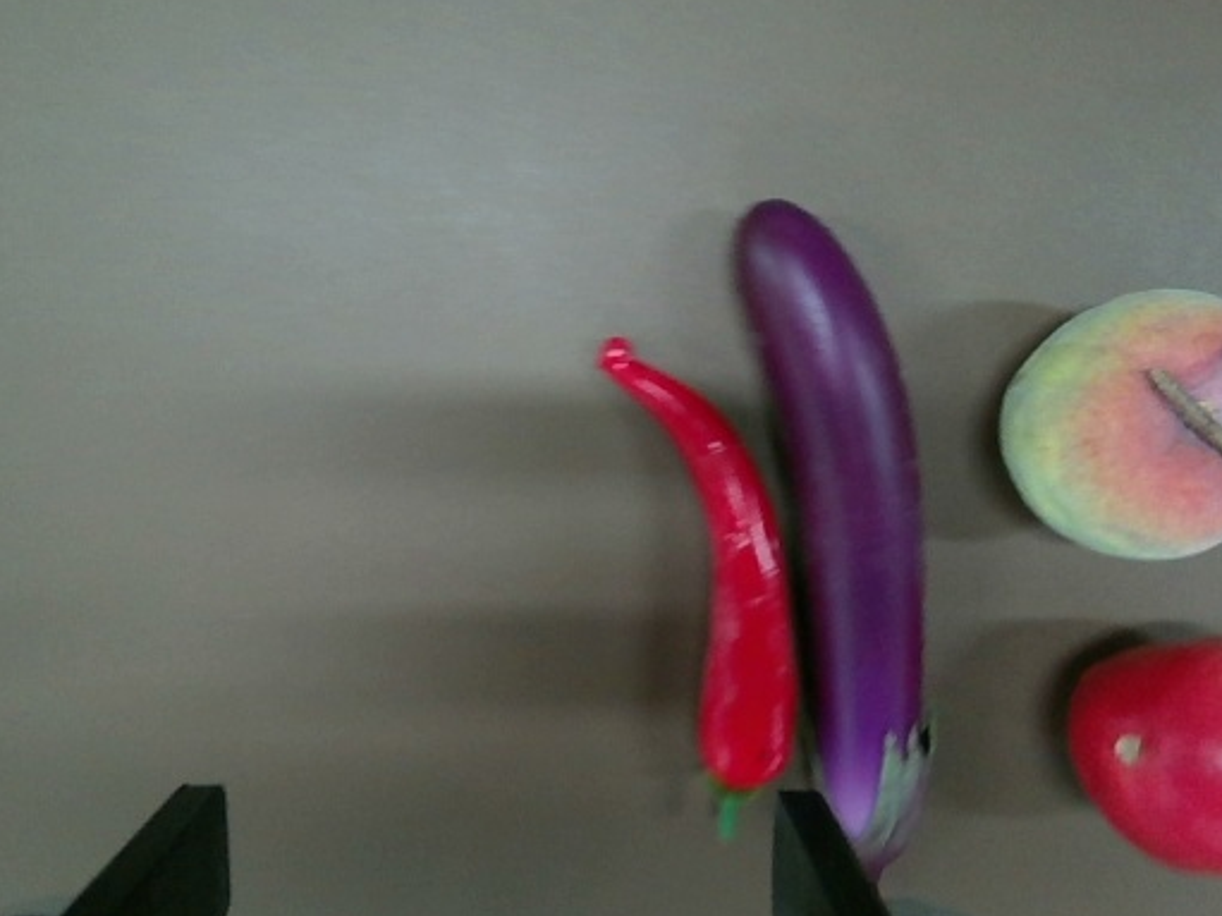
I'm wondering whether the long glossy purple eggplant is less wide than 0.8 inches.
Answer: Nope
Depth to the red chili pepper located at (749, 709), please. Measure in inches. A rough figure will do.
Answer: 12 inches
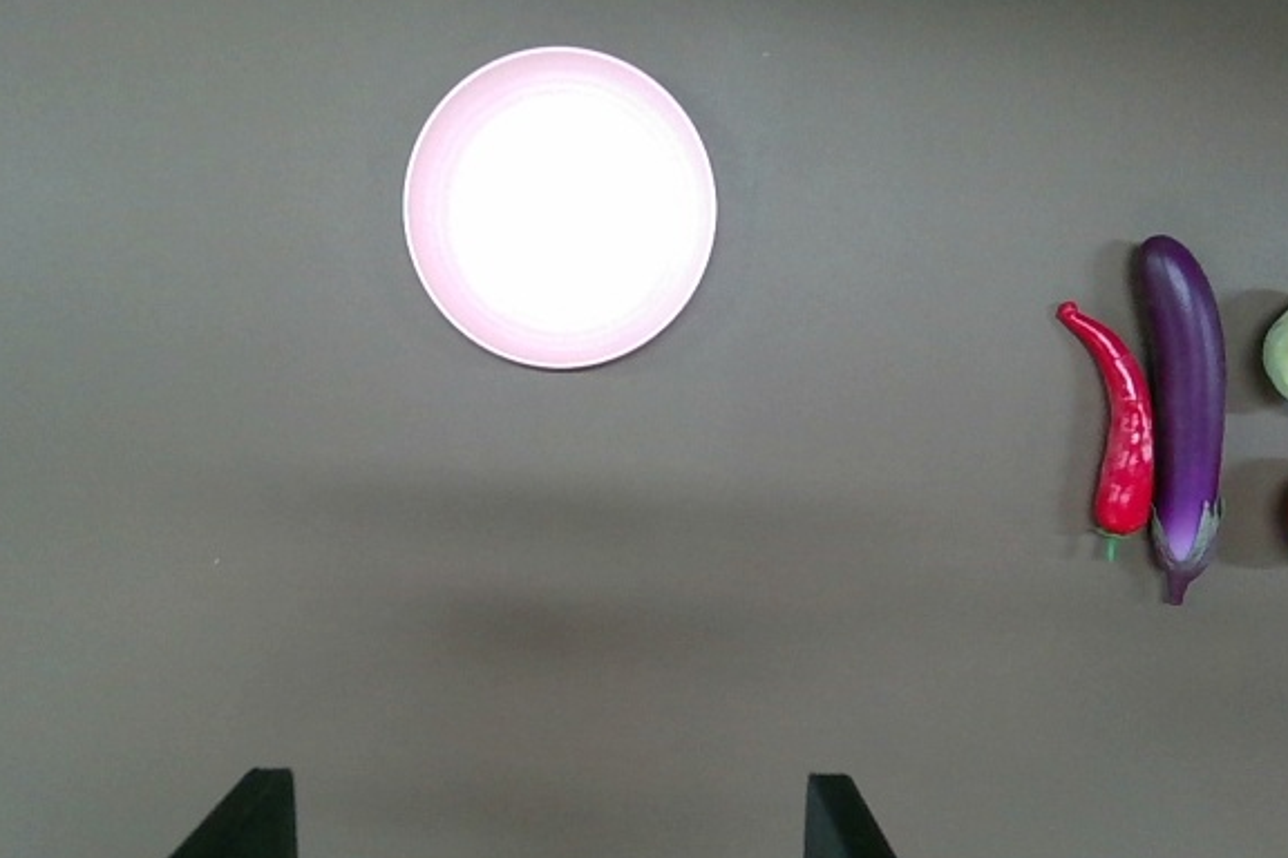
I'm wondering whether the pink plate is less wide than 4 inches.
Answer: Nope
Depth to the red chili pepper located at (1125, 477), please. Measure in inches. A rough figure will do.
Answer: 23 inches
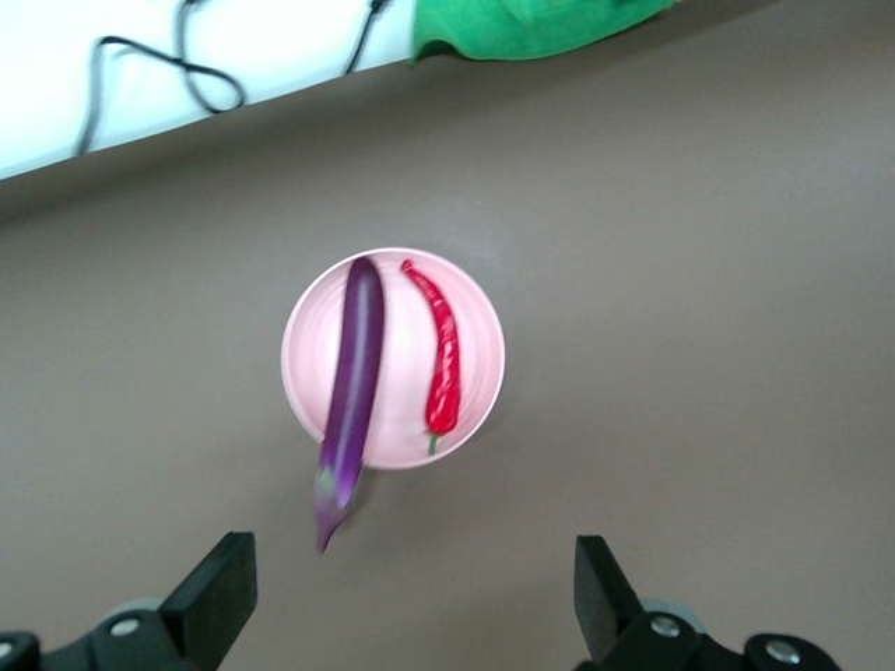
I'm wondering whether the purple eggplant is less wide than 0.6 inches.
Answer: Nope
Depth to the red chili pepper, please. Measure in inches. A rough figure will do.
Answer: 20 inches
